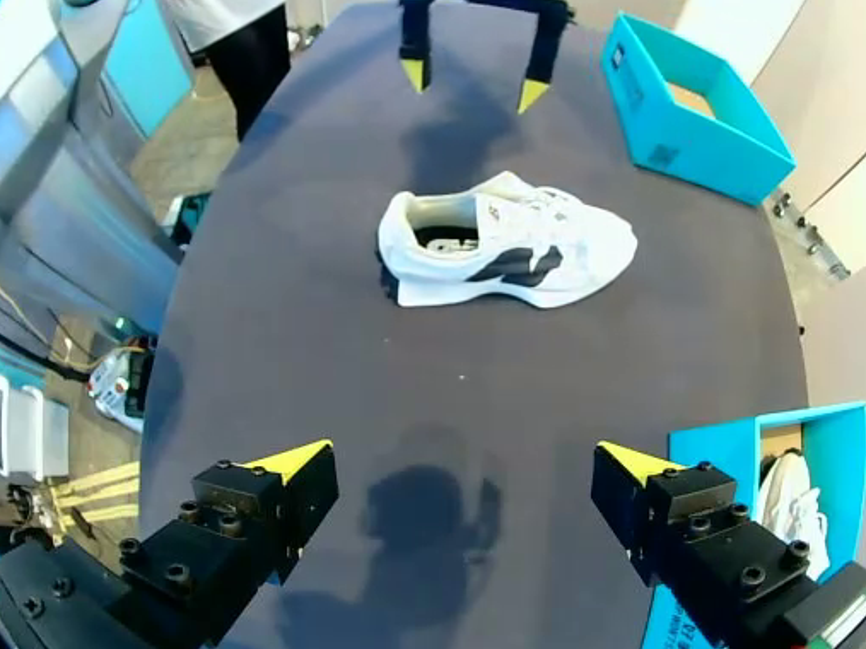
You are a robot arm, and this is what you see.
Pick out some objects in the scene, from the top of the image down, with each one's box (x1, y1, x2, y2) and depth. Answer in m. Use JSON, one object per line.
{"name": "blue shoe box", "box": [601, 14, 796, 207], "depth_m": 0.375}
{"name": "white sneaker", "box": [377, 172, 637, 309], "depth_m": 0.337}

